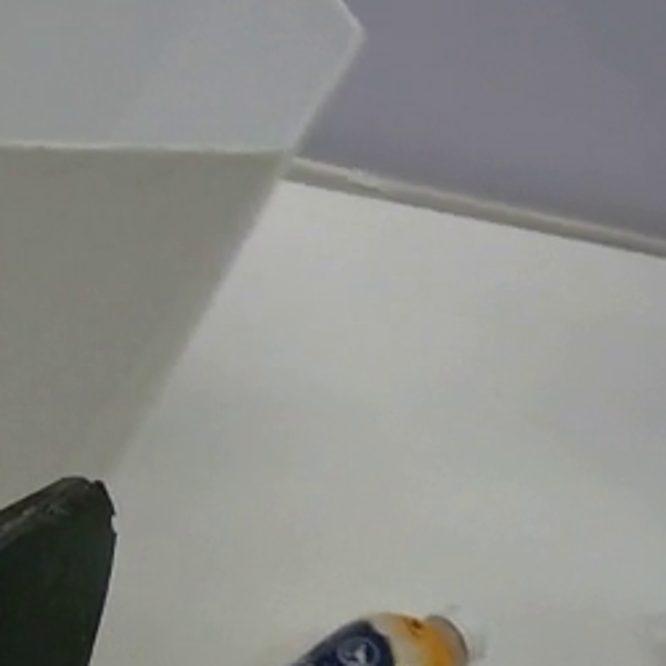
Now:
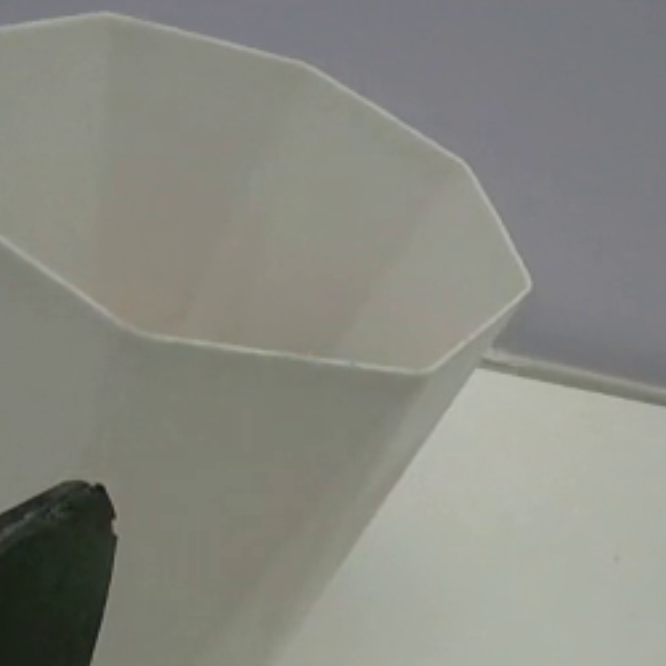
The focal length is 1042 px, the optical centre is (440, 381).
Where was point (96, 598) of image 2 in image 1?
on the gripper
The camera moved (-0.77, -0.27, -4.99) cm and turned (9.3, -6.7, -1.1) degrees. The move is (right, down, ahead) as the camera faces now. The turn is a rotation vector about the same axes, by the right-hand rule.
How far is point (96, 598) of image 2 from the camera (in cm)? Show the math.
Same point in image 1: it moves with the camera, so can't triangulate
Estimated depth ≈ 14.6 cm
